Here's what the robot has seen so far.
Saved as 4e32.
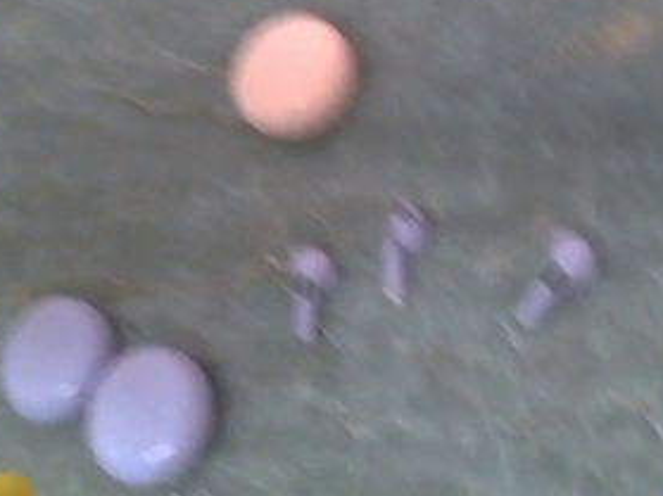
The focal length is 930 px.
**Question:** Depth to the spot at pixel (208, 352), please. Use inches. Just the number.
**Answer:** 13.9

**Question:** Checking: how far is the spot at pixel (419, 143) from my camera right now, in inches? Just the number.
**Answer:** 13.2

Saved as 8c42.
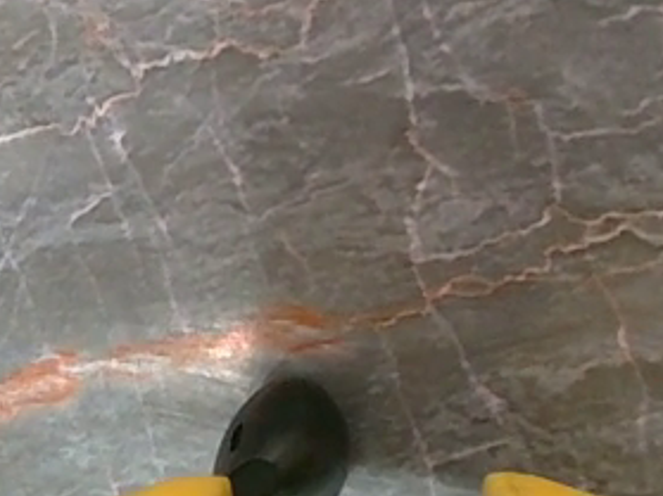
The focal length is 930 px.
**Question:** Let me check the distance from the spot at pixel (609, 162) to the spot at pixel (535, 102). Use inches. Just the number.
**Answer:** 0.4

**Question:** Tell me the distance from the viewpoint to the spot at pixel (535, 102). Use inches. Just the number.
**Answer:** 3.5

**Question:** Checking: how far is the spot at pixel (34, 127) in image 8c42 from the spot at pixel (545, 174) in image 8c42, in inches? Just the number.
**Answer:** 2.2

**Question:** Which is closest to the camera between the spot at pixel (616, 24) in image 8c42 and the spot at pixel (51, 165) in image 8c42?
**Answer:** spot at pixel (616, 24) in image 8c42

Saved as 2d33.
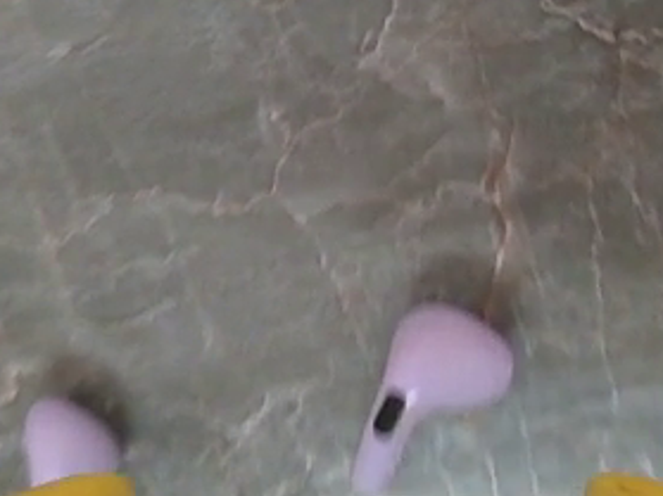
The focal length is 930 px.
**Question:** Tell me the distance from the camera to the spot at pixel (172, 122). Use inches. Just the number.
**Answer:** 5.5

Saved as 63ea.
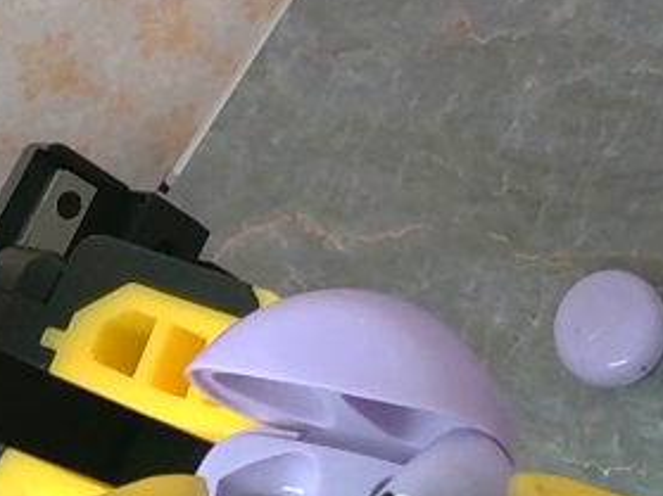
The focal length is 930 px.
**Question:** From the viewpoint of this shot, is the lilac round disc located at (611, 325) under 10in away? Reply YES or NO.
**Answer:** NO

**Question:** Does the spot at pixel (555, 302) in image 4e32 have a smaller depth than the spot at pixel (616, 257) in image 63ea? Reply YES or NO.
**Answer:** YES

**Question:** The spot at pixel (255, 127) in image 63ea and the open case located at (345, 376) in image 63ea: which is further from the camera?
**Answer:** spot at pixel (255, 127) in image 63ea

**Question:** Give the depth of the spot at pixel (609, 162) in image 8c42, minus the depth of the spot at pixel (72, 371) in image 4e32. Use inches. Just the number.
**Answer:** -10.6

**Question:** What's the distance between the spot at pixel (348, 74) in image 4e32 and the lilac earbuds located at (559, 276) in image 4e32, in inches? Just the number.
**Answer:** 4.5

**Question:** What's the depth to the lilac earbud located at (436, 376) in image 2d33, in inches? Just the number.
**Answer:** 4.8

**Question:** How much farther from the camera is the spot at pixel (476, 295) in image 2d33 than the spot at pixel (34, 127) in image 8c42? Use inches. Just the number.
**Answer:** 1.0

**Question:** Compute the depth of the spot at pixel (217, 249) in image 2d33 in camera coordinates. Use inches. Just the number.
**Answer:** 5.6

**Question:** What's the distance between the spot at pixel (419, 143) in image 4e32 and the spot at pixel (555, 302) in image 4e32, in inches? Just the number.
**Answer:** 3.1

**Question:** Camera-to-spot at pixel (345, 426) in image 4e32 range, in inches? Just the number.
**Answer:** 12.5

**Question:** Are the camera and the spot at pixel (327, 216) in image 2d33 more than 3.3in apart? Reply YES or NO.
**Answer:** YES

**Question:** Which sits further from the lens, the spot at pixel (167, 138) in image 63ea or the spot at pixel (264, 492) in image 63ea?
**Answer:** spot at pixel (167, 138) in image 63ea

